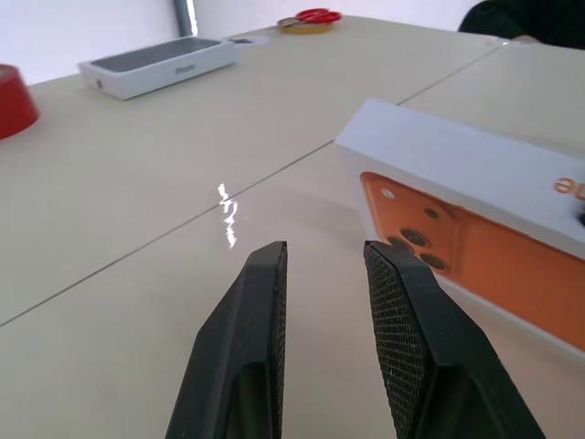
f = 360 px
### how far is it the spot at column 448, row 176 to the spot at column 469, row 289
Give it in centimeters. No need to be exact. Answer in a sentence.
I'd say 7 cm.

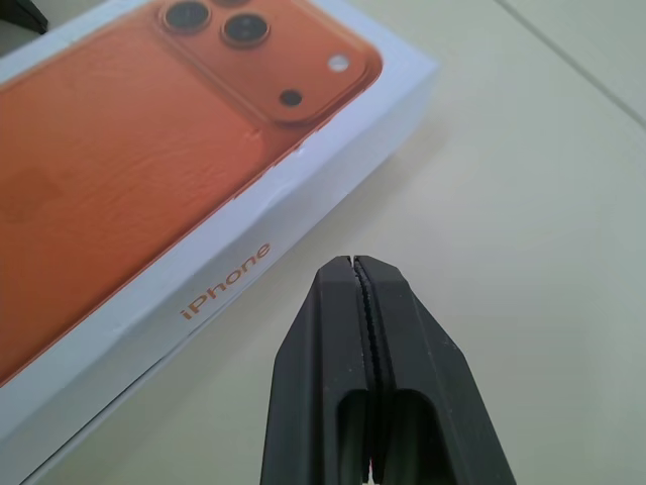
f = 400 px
### how far is it the spot at column 85, row 367 to the spot at column 114, row 193
Give it in centimeters. No need to be exact. Answer in a sentence.
I'd say 5 cm.

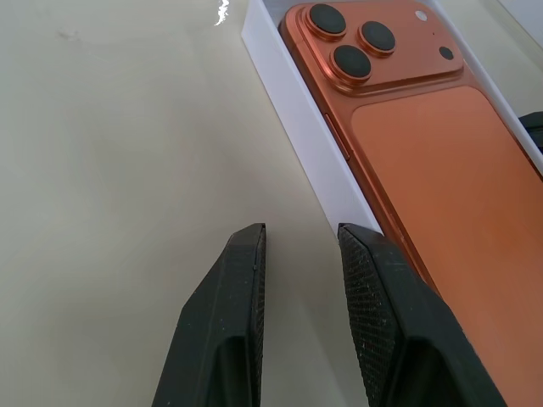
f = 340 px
### how far is it the spot at column 292, row 301 to the spot at column 263, row 213
Give it in centimeters. No need to be exact. Answer in a sentence.
I'd say 3 cm.

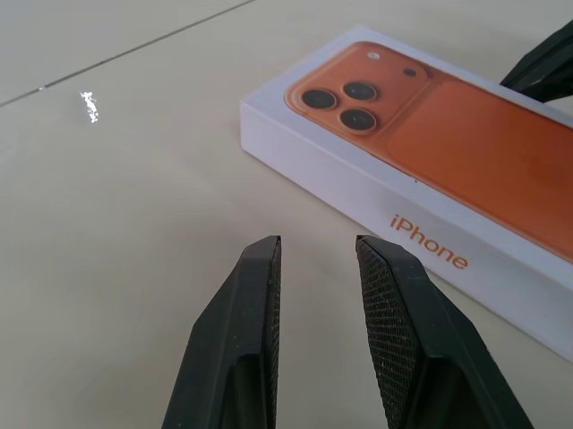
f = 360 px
### how far is it the spot at column 312, row 229 to the spot at column 303, row 158
Give it in centimeters. No need to be exact. Answer in a sentence.
I'd say 3 cm.

